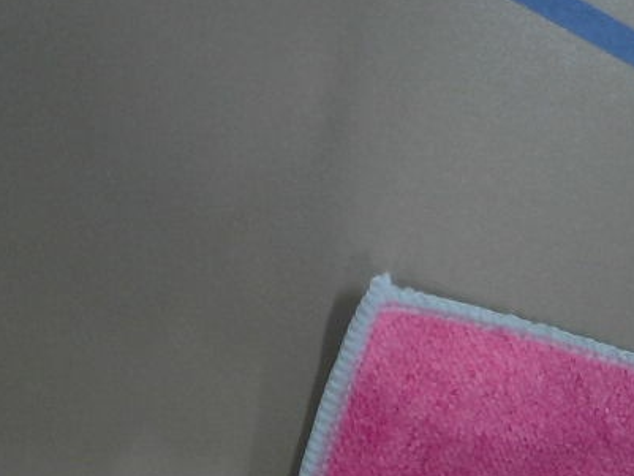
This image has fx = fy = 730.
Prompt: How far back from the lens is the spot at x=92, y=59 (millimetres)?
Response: 181mm

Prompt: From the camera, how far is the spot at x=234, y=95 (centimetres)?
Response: 18.8cm

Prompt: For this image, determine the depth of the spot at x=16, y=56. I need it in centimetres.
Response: 17.8cm

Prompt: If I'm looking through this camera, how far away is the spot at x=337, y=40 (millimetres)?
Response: 194mm

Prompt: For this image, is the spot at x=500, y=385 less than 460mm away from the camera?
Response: yes

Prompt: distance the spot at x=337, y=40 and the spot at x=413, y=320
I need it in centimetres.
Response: 7.7cm

